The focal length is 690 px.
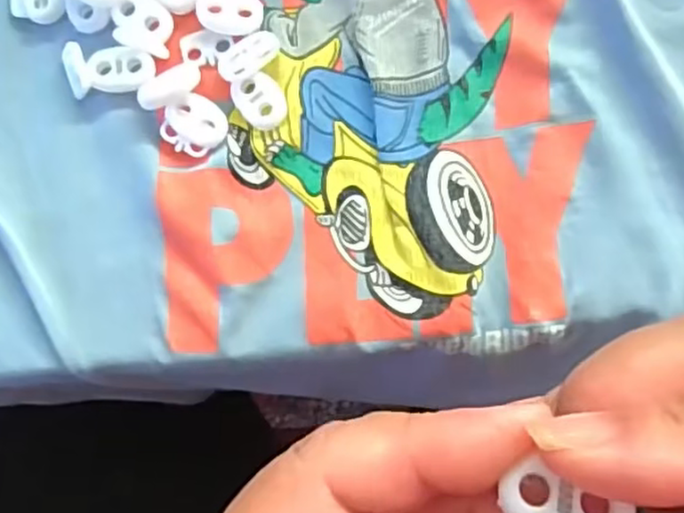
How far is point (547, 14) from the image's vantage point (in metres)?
0.231

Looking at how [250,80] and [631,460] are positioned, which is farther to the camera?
[250,80]

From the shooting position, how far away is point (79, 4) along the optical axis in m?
0.232

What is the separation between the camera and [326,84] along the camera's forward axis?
0.768 ft

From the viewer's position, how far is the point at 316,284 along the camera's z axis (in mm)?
232

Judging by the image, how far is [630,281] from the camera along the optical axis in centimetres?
22.6

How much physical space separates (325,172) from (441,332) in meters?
0.065

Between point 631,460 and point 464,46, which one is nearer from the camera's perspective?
point 631,460

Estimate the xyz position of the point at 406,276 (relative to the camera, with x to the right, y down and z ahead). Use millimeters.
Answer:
(21, 6, 230)

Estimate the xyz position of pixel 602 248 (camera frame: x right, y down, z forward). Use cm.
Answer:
(8.5, -0.3, 22.6)

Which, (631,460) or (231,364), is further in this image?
(231,364)

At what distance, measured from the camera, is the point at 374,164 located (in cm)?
23.2

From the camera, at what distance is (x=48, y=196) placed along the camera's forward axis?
9.22 inches

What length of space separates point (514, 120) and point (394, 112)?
40 millimetres

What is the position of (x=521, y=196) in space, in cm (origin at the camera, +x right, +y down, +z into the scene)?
(5.9, -2.0, 22.8)

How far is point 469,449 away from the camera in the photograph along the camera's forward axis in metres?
0.122

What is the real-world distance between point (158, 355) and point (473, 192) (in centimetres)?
11.8

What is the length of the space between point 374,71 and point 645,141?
0.304 feet

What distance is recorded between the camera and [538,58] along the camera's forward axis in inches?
8.99

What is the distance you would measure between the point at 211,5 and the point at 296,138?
53 mm

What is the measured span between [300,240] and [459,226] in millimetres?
53
